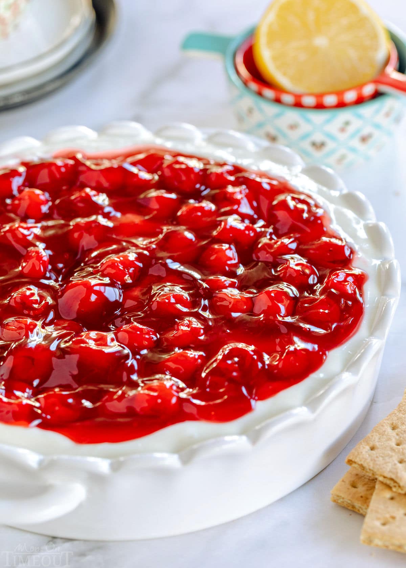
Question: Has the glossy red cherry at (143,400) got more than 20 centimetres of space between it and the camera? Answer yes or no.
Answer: Yes.

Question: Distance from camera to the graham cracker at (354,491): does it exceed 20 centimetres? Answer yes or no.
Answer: Yes.

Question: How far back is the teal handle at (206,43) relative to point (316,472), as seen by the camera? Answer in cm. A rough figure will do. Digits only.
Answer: 18

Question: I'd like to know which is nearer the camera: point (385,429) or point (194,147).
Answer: point (385,429)

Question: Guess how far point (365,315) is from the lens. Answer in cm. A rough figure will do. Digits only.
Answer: 42

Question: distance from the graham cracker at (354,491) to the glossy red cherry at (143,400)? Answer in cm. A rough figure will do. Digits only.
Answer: 9

